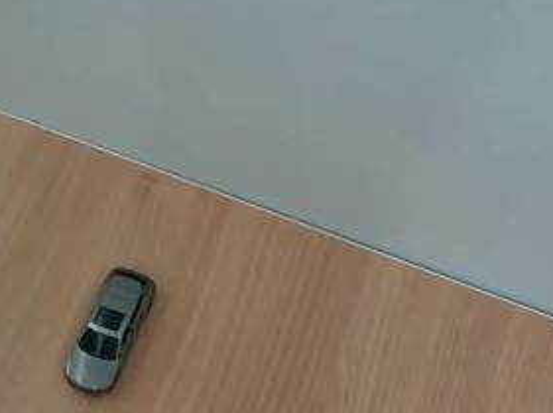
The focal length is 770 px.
Which side of centre would the car appear on in a copy of this photo wrongly mirrored left-to-right twice, right or left?
Answer:
Left
Which half of the photo should I crop off to keep the car, right or left?
Answer:
Right
